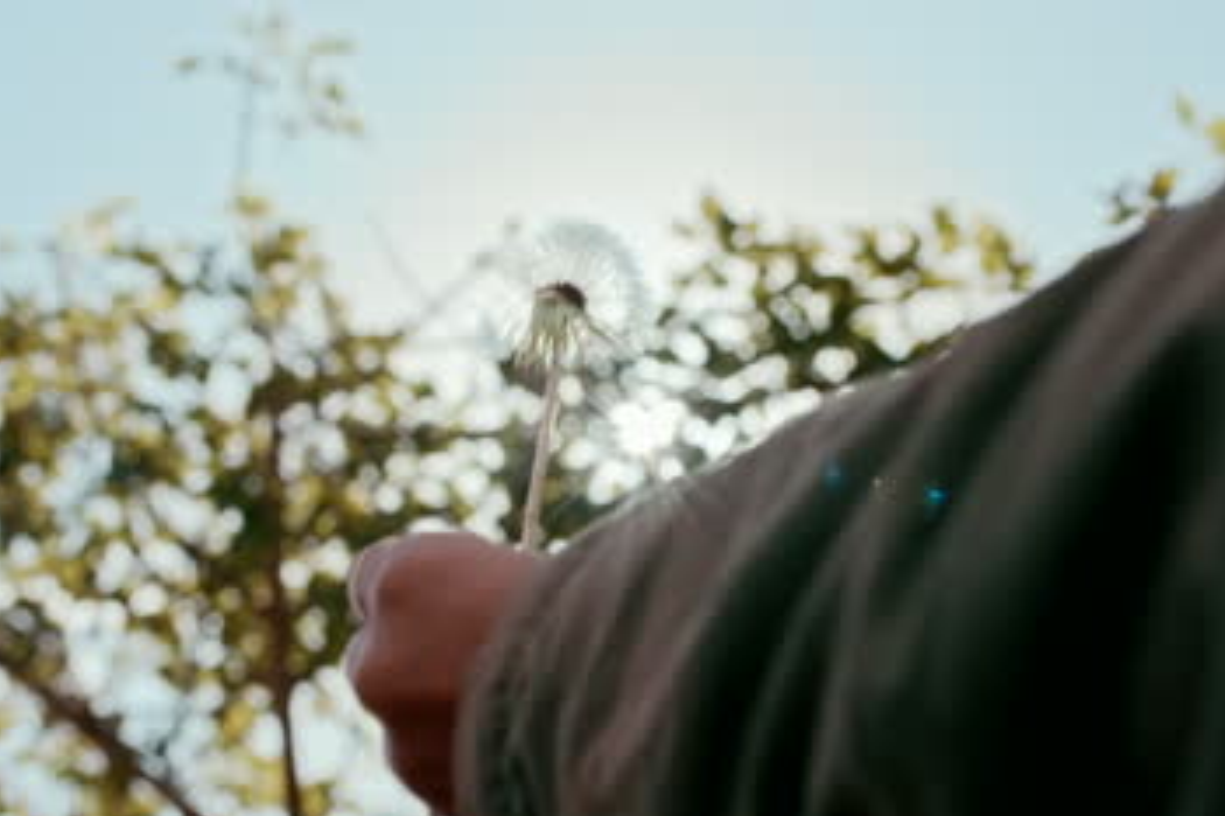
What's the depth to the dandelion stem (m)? 0.847
